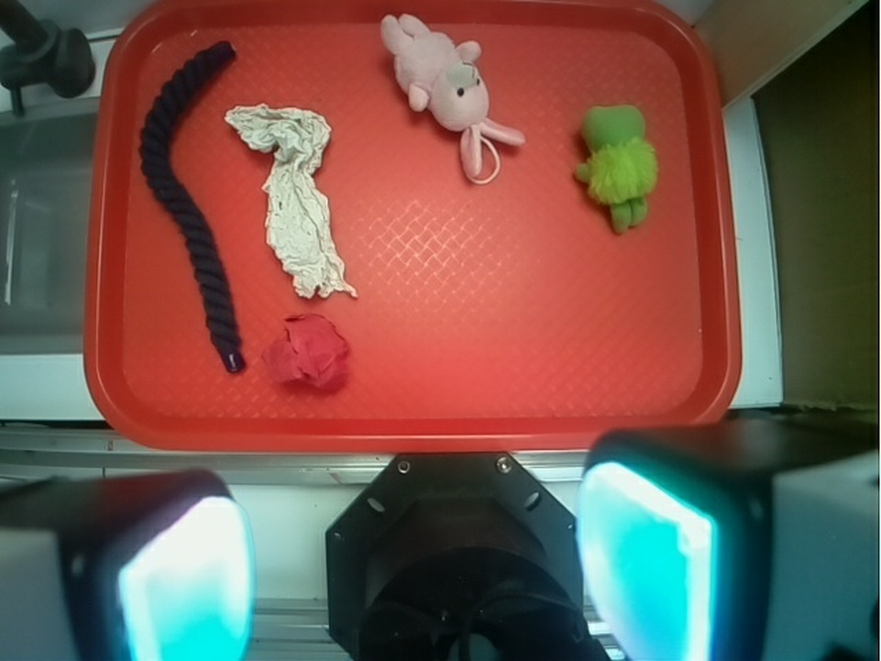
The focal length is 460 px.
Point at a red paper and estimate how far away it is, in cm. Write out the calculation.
Position in the image: (307, 350)
Edges: (303, 384), (314, 315)
Apparent size = √((314 - 303)² + (384 - 315)²) = 70 px
True size ≈ 3.9 cm
Distance = focal length · true size / apparent size = 460 · 3.9 / 70 = 25.6 cm
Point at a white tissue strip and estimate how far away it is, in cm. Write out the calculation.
Position in the image: (292, 200)
Edges: (272, 109), (335, 291)
Apparent size = √((335 - 272)² + (291 - 109)²) = 193 px
True size ≈ 11.8 cm
Distance = focal length · true size / apparent size = 460 · 11.8 / 193 = 28.1 cm
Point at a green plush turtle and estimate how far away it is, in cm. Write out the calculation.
Position in the image: (616, 165)
Edges: (617, 105), (617, 232)
Apparent size = 232 - 105 = 127 px
True size ≈ 7.5 cm
Distance = focal length · true size / apparent size = 460 · 7.5 / 127 = 27.2 cm
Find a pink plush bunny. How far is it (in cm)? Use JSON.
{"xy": [449, 81], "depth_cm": 25.6}
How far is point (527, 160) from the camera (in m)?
0.29
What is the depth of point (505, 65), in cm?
29.1
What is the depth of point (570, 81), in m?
0.29
